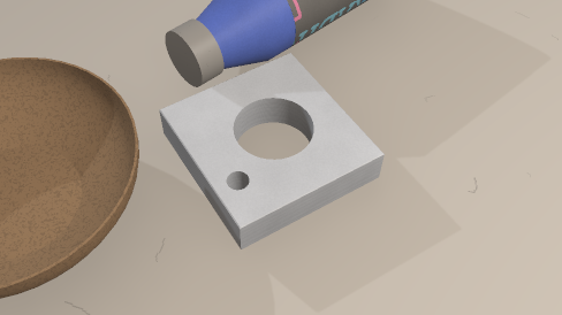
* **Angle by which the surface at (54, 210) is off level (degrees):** 0
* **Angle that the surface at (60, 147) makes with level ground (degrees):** 22
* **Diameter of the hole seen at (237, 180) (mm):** 10
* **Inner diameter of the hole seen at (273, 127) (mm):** 36
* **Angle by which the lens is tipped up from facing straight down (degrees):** 37
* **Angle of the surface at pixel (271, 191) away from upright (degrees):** 90
